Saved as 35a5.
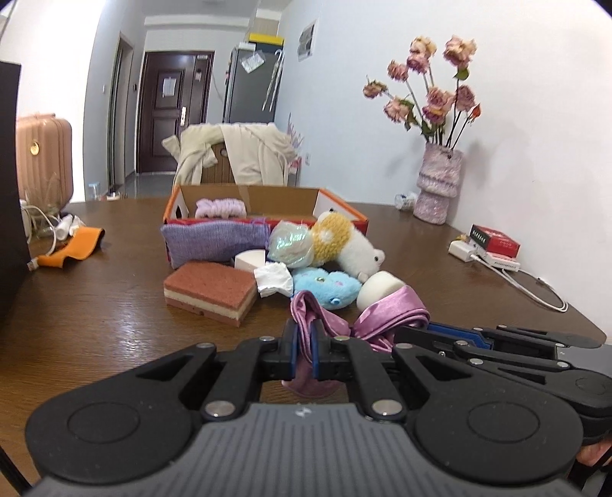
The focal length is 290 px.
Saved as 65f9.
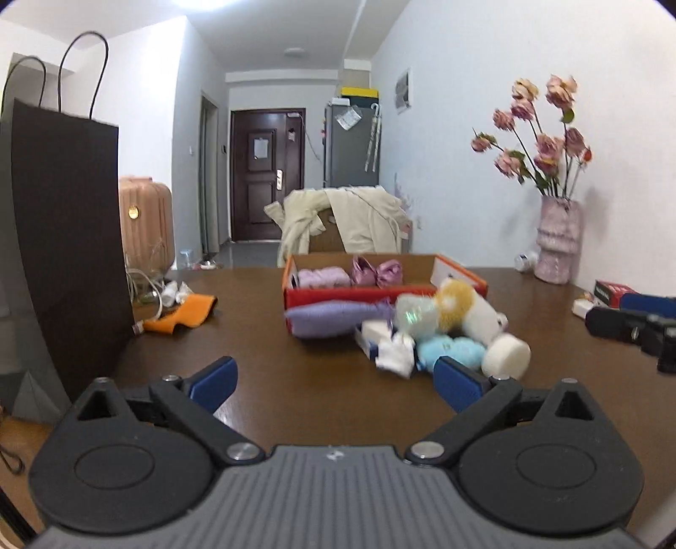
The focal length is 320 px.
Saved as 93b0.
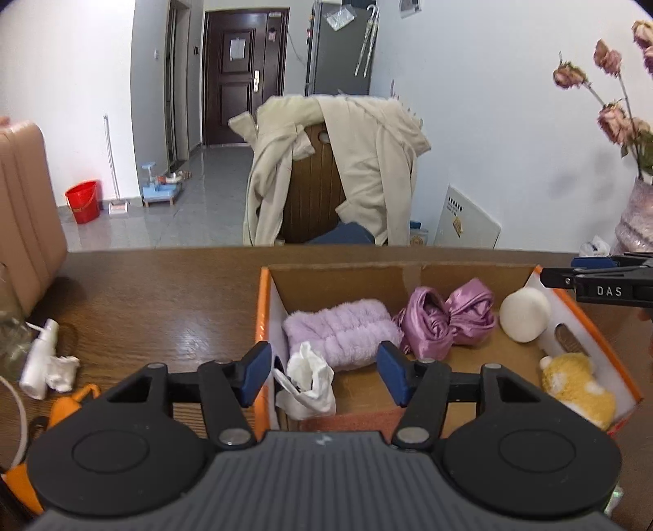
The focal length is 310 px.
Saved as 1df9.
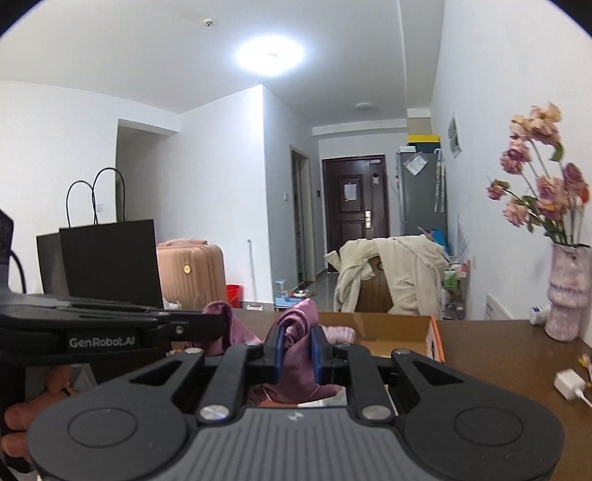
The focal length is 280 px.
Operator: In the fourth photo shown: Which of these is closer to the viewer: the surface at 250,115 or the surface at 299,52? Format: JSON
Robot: {"result": "surface at 299,52"}
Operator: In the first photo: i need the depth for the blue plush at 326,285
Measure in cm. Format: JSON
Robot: {"result_cm": 32}
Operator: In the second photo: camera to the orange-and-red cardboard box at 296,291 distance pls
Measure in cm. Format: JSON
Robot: {"result_cm": 43}
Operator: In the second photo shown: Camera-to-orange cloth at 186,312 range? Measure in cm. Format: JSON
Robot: {"result_cm": 47}
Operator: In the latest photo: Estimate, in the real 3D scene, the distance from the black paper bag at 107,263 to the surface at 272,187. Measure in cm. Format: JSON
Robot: {"result_cm": 276}
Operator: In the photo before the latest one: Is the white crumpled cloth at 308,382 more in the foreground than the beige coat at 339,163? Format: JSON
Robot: {"result": true}
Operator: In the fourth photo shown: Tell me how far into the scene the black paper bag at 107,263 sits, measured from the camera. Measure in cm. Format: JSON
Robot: {"result_cm": 41}
